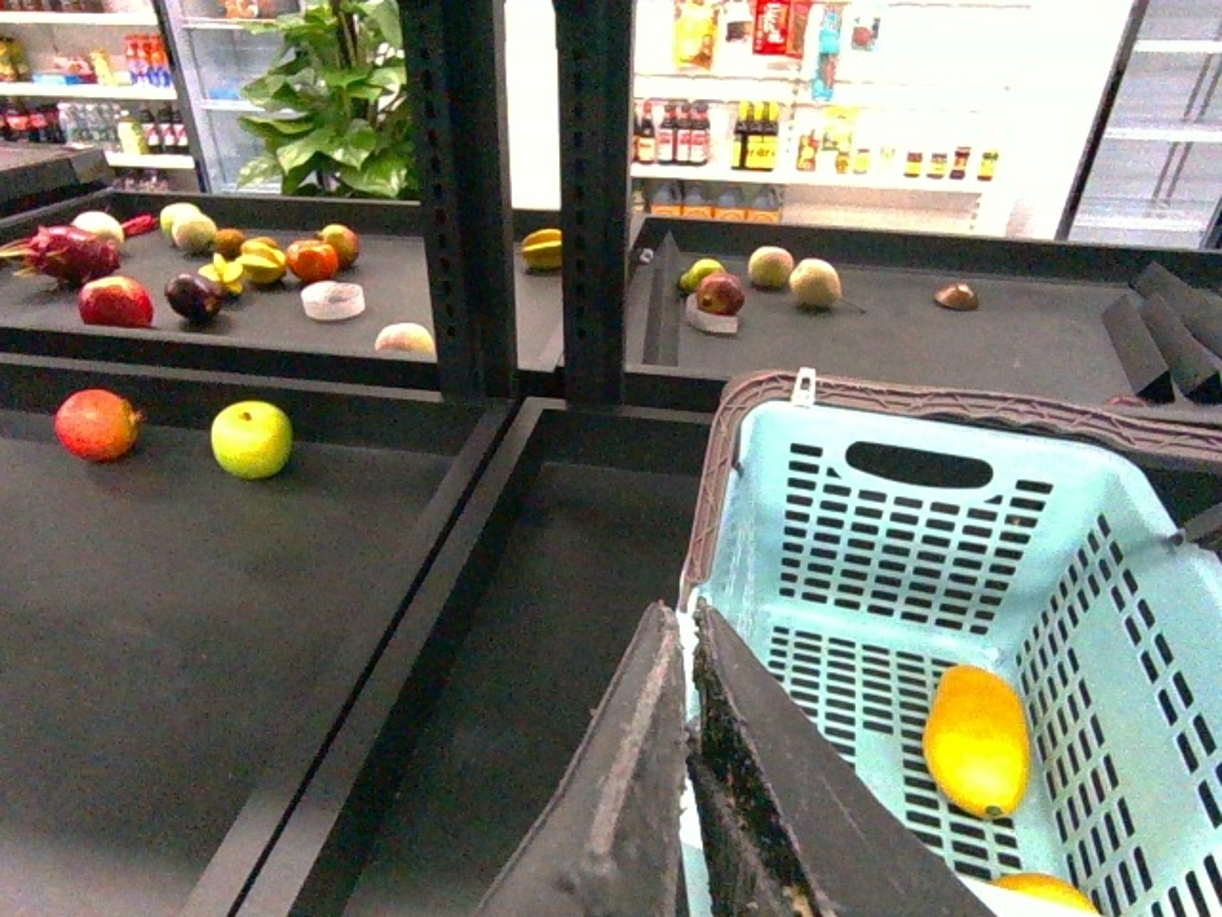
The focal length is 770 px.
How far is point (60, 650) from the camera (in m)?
0.634
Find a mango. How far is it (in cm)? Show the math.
Pixel: (976, 740)
Edges: (976, 665), (976, 816)
Size in pixels = 816 − 665 = 151 px
True size ≈ 10.4 cm
Distance from the camera = focal length × true size / size in pixels = 770 × 10.4 / 151 = 53.0 cm
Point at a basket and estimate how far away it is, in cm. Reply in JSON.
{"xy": [915, 553], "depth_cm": 59.8}
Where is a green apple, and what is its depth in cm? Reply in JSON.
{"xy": [249, 440], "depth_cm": 81.6}
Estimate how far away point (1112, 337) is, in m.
1.224
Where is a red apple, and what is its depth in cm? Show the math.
Pixel: (94, 423)
Edges: (98, 388), (98, 461)
Size in pixels = 461 − 388 = 73 px
True size ≈ 8.3 cm
Distance from the camera = focal length × true size / size in pixels = 770 × 8.3 / 73 = 87.5 cm
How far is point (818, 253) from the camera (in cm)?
155.4
